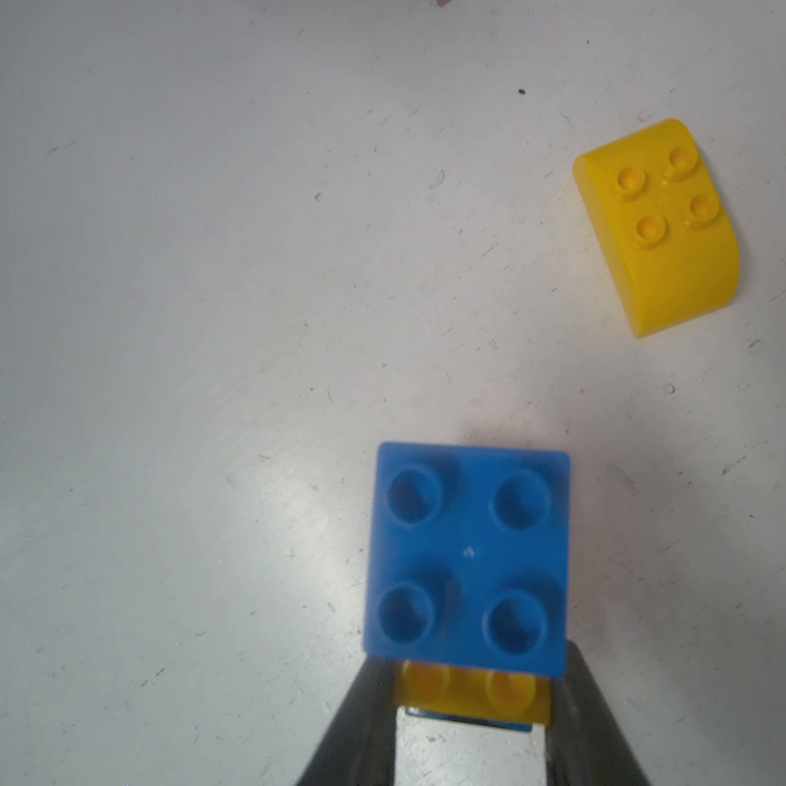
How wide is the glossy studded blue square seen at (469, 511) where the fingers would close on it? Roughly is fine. 31 mm
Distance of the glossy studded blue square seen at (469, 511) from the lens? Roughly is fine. 69 mm
